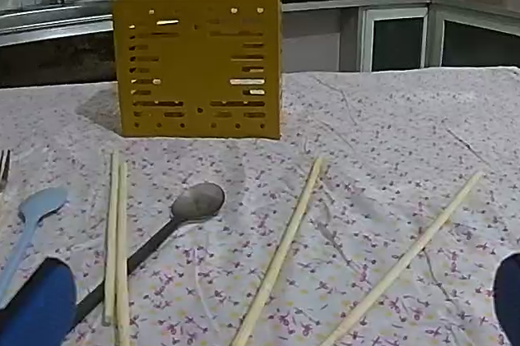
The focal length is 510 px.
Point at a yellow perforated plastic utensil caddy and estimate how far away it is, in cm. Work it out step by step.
Position in the image: (200, 35)
Endpoints: (115, 46), (280, 46)
Size in pixels = 280 - 115 = 165 px
True size ≈ 14.9 cm
Distance = focal length · true size / size in pixels = 510 · 14.9 / 165 = 46.1 cm
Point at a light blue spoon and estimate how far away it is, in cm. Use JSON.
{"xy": [44, 202], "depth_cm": 33.1}
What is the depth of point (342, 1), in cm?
144.8
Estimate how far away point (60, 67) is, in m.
1.134
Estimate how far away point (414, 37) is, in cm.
166.9
